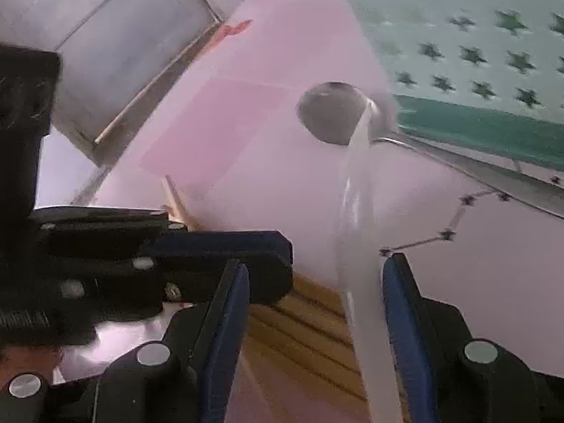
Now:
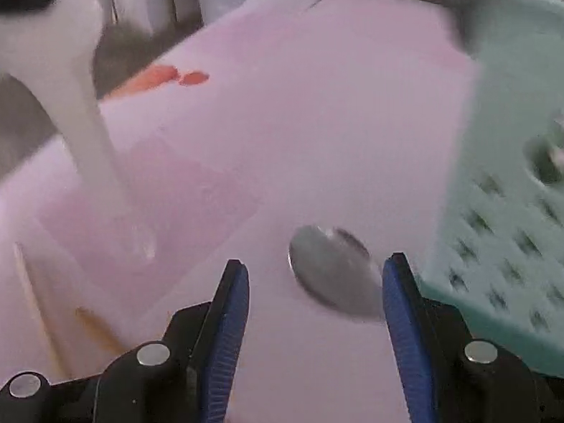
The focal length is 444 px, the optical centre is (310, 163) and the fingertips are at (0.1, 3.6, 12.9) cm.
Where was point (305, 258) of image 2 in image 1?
[312, 115]
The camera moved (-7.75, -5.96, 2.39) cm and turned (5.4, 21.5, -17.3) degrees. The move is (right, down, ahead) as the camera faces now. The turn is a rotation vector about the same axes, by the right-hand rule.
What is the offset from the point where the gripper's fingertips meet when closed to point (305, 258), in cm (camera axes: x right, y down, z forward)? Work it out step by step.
Same point in image 1: (312, 115)
Lens distortion: small
Corrected for the turn = (312, 115) rotated by (-5.4, -21.5, 17.3) degrees = (150, 132)
Parallax in x = 150 − 305 = -155 px
Pixels from centre = 150 − 310 = -160 px
Depth = (focal length × move right − pixels from centre × move ahead) ÷ parallax = (444 × (-7.75) − (-160) × 2.39) ÷ (-155) = (-3441 − (-382.4)) ÷ (-155) = -3058.6 ÷ (-155) = 19.7 cm
Right of the camera = (x − centre x) × depth ÷ focal length = (305 − 310) × 19.7 ÷ 444 = -0.2 cm
Down from the camera = (y − centre y) × depth ÷ focal length = (258 − 163) × 19.7 ÷ 444 = 4.2 cm
From the fingertips = (right, down, depth) − fingertips = (-0.2, 4.2, 19.7) − (0.1, 3.6, 12.9) = (-0.3, 0.6, 6.8) cm
Would the fingertips close on that exact spot? no
